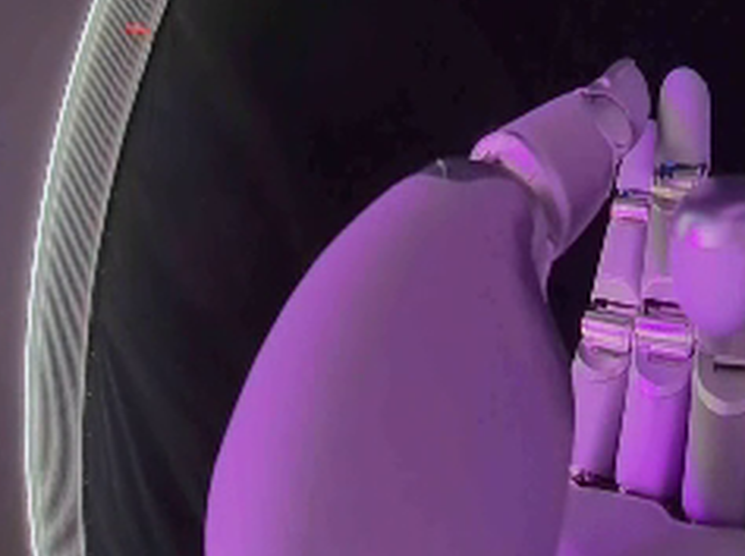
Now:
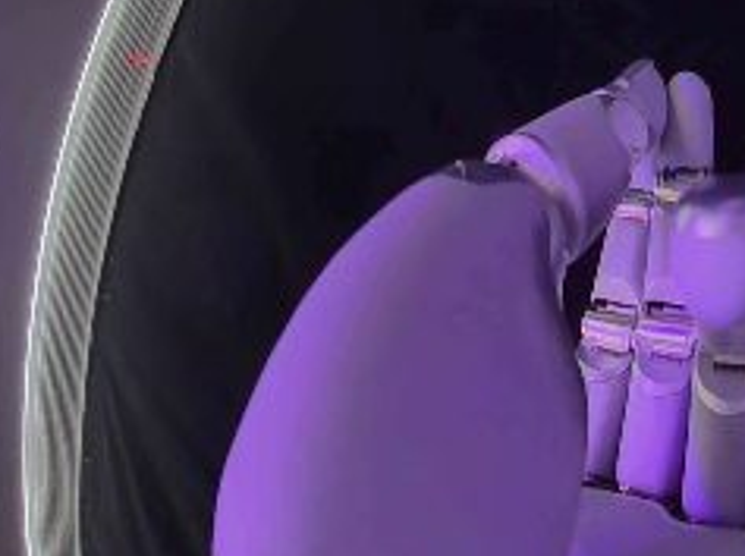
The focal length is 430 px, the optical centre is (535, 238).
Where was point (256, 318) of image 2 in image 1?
[257, 284]
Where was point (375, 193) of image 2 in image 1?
[376, 153]
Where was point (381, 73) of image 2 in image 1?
[382, 35]
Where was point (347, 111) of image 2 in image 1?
[347, 73]
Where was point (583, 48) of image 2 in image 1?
[585, 7]
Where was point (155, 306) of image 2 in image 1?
[156, 276]
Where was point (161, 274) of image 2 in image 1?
[162, 245]
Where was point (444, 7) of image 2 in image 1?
out of view
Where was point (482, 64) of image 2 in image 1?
[484, 23]
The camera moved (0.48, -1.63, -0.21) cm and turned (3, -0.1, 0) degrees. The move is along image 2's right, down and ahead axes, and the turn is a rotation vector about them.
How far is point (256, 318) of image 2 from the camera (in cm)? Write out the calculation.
Match in image 1: (257, 284)
Lens distortion: too large to triangulate
Estimated depth ≈ 74.1 cm
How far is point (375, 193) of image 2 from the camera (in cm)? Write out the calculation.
Match in image 1: (376, 153)
Lens distortion: too large to triangulate
Estimated depth ≈ 71.0 cm
